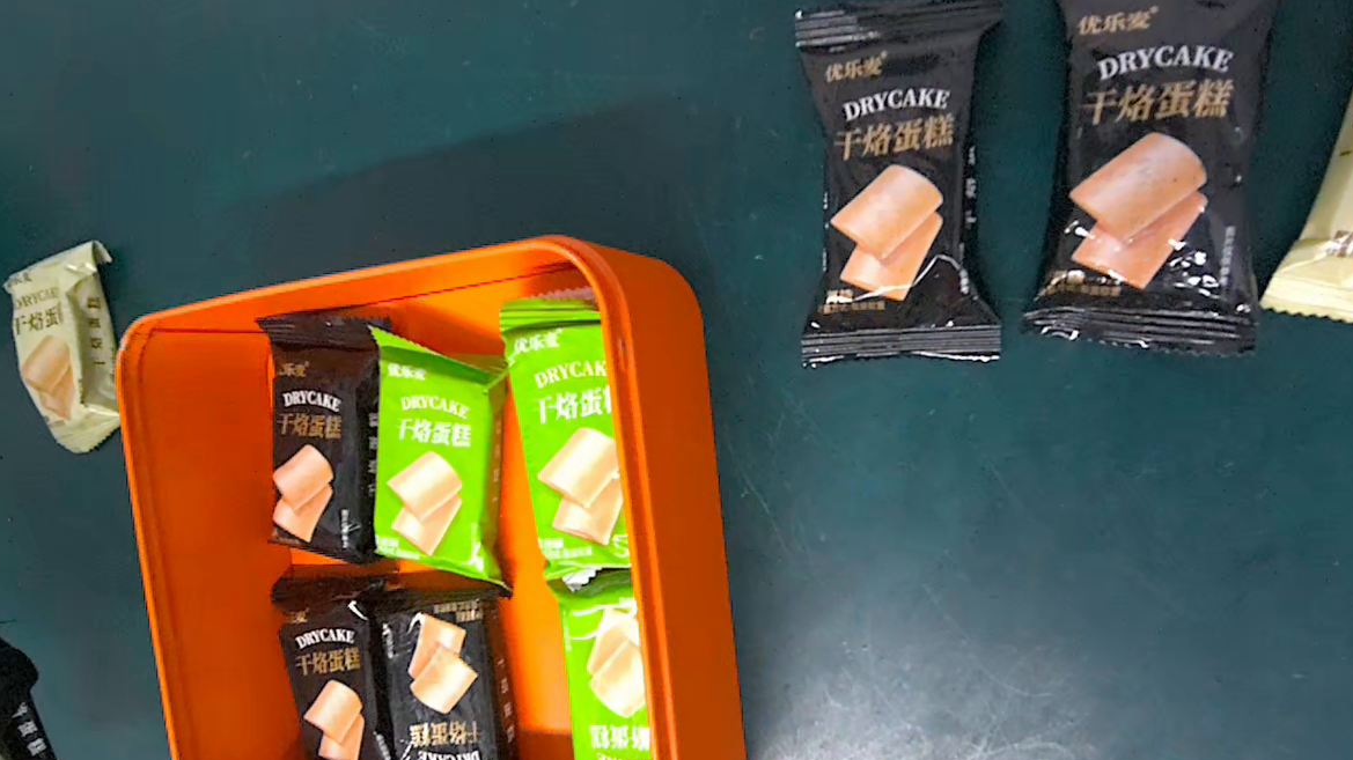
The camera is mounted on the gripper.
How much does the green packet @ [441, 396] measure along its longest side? about 68 mm
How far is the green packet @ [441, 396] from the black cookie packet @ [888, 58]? about 170 mm
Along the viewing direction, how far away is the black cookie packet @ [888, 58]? about 206 mm
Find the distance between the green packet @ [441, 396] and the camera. about 266 mm
